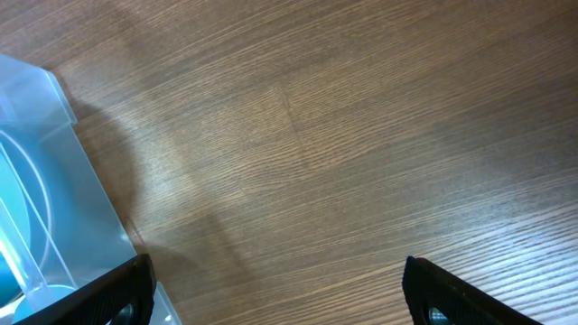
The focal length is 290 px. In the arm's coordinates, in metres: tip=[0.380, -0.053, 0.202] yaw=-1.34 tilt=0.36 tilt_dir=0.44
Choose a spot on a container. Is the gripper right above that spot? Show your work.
Container: at (36, 181)
Spot straight below the gripper: (302, 178)
Gap right in the picture ~ -0.239 m
Gap up in the picture ~ 0.001 m
Picture right, in the arm's axes = (cos(yaw), sin(yaw)) = (cos(-1.34), sin(-1.34)) = (0.229, -0.973)
Picture up, in the arm's axes = (-sin(yaw), cos(yaw)) = (0.973, 0.229)
Move = gap right * picture right + gap up * picture up = -0.239 * (0.229, -0.973) + 0.001 * (0.973, 0.229) = (-0.054, 0.233) m
New position = tip + move = (0.380, -0.053) + (-0.054, 0.233) = (0.326, 0.180) m
Distance to move = sqrt((-0.054)**2 + 0.233**2) = 0.239 m
Lined up (within 0.02 m)? 0.239 >= 0.02, so no
